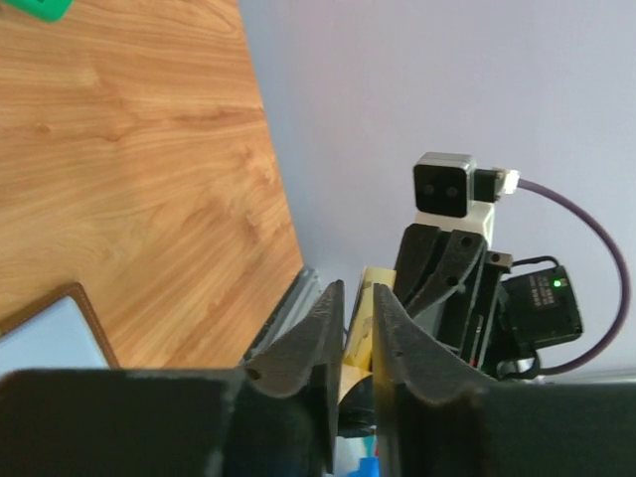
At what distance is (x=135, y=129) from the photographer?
37.3cm

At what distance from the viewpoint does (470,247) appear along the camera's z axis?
0.879 ft

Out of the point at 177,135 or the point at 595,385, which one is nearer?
the point at 595,385

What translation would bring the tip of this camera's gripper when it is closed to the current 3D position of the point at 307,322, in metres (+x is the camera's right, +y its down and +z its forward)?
(-0.017, 0.002, -0.042)

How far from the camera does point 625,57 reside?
22.43 inches

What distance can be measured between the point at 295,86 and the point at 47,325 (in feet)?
1.758

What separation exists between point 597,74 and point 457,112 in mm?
206

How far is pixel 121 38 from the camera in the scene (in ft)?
1.223

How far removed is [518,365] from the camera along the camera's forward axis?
12.57 inches

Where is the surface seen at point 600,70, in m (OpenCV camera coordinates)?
(0.411, -0.246, 0.584)

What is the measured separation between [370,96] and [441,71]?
115mm

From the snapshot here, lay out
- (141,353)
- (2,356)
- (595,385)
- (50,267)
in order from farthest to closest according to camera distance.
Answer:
1. (141,353)
2. (50,267)
3. (2,356)
4. (595,385)

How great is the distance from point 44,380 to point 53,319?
26.2cm

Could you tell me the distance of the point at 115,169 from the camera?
1.126ft

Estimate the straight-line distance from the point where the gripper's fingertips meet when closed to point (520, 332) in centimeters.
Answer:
22.0

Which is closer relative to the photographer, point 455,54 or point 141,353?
point 141,353

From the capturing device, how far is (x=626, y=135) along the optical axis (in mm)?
603

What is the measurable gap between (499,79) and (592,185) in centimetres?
22.6

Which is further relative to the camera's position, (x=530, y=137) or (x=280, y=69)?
(x=280, y=69)

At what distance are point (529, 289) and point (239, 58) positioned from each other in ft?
1.617

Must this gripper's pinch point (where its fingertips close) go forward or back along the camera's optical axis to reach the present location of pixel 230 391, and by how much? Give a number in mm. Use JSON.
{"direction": "back", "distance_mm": 115}

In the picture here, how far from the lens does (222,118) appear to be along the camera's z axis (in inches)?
20.93

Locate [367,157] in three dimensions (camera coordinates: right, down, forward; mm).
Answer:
(82, -133, 705)

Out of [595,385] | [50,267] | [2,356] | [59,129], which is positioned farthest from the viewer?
[59,129]

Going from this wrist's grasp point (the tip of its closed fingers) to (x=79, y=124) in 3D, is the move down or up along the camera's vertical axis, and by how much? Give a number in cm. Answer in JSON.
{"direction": "up", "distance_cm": 9.8}

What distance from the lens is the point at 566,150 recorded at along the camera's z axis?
63.1 cm

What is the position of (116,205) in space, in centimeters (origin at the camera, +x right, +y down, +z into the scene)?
(-15.0, -2.5, 33.9)
